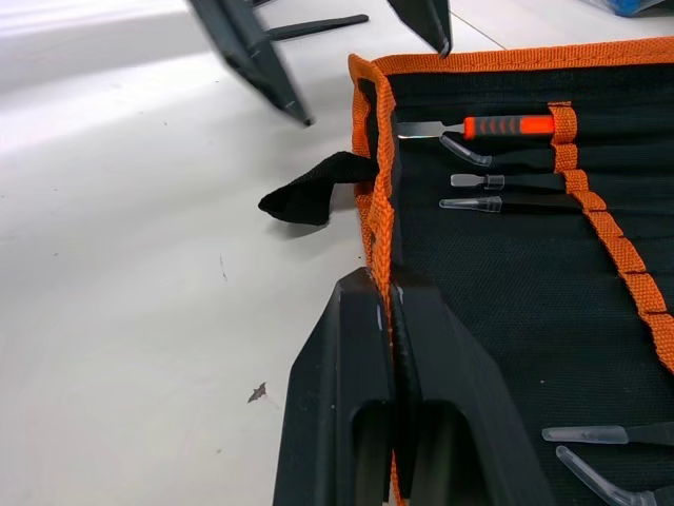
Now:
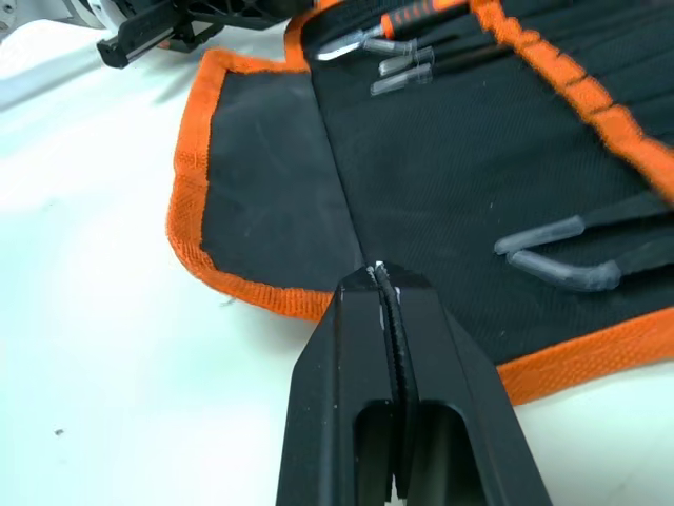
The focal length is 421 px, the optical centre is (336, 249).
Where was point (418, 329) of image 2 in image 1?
on the gripper
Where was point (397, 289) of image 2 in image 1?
on the gripper
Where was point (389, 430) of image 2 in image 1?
on the gripper
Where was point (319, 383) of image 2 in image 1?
on the gripper
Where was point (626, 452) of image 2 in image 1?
out of view
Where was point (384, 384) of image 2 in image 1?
on the gripper
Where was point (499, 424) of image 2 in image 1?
on the gripper
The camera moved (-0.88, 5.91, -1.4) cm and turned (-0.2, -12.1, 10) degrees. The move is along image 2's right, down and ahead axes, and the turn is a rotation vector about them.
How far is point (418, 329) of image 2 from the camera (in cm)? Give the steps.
In image 1: it moves with the camera, so can't triangulate
Estimated depth ≈ 6.9 cm
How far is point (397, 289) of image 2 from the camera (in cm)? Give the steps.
In image 1: it moves with the camera, so can't triangulate
Estimated depth ≈ 8.0 cm
